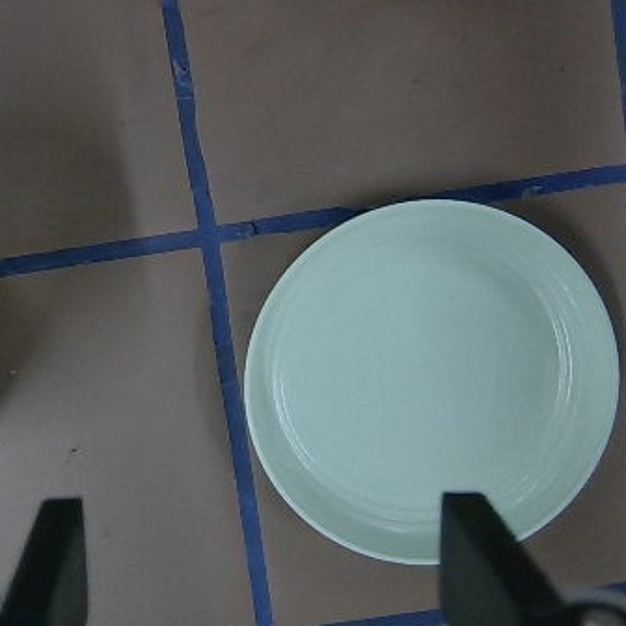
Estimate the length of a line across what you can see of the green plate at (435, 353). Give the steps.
Physical size ≈ 20.5 cm
Opposite edges: (249, 430), (610, 328)
Size in pixels = sqrt((610 - 249)^2 + (430 - 328)^2) = 375 px
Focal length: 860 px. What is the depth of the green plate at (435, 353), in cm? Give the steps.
Depth = focal length * physical size / size in pixels = 860 * 20.5 / 375 = 47.0 cm
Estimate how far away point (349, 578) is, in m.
0.50
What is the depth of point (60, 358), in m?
0.49
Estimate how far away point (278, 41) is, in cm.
47.1
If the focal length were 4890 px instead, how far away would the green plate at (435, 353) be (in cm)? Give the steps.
Depth = focal length * physical size / size in pixels = 4890 * 20.5 / 375 = 267.3 cm
